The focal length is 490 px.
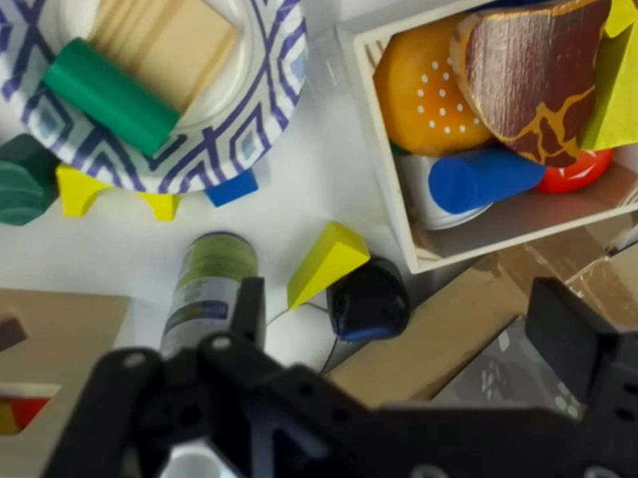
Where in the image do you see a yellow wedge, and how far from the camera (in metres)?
(329,262), 0.292 metres

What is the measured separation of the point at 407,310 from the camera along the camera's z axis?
314 millimetres

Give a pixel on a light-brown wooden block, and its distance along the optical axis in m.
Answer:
(173, 47), 0.253 m

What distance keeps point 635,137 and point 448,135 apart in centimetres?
8.5

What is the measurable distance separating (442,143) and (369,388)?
181 mm

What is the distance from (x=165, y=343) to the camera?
0.224 meters

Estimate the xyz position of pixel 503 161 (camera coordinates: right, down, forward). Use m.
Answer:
(0.090, -0.038, 0.241)

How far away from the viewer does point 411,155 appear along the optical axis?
265 millimetres

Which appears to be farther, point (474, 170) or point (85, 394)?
point (474, 170)

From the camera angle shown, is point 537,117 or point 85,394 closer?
point 85,394

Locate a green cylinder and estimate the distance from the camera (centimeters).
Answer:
[111,97], 23.8 centimeters

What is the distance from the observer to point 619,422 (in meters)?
0.084

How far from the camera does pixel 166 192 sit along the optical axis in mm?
260

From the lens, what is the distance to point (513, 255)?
1.069ft

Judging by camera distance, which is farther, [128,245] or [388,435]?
[128,245]

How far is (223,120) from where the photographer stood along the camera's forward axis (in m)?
0.275

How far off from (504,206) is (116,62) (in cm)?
23.0

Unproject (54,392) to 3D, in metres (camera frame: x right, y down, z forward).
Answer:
(-0.137, 0.079, 0.248)

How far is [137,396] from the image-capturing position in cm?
9.5

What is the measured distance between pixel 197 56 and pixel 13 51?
85 millimetres
